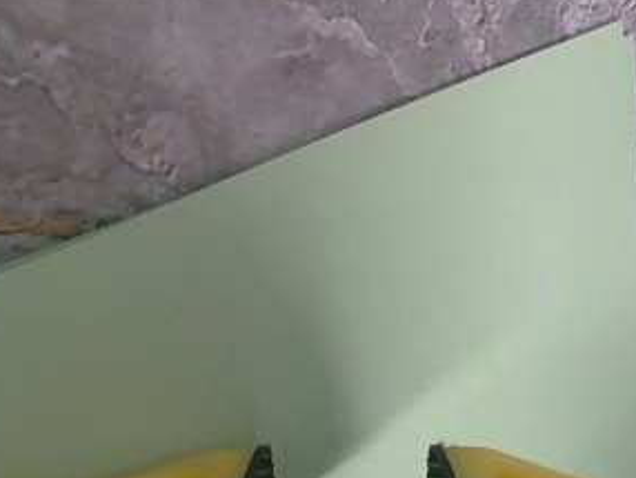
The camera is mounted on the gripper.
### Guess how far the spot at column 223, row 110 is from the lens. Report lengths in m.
0.086 m

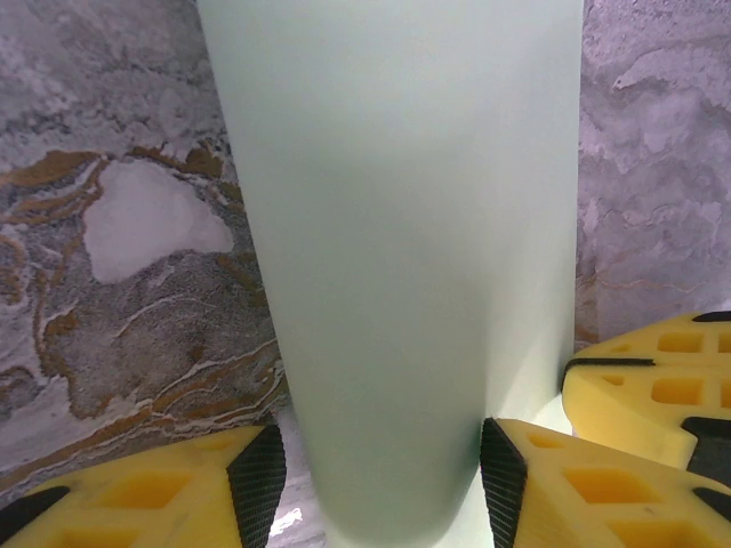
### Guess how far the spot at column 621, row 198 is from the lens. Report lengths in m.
0.123 m

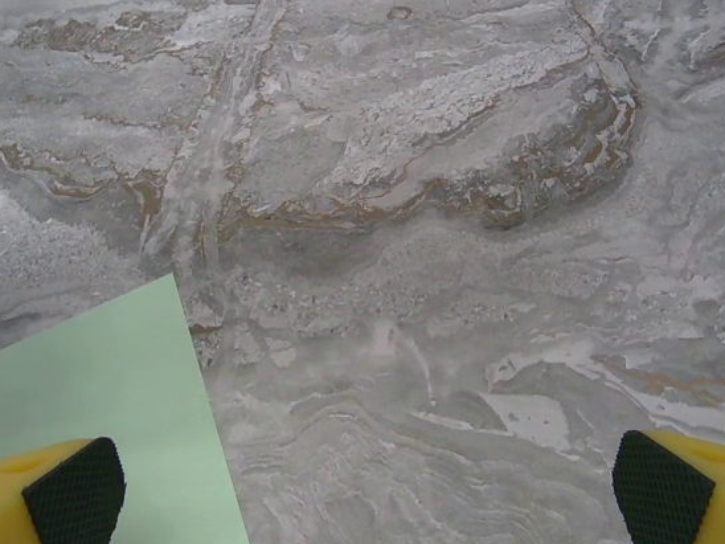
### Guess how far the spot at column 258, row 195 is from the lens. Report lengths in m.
0.269 m

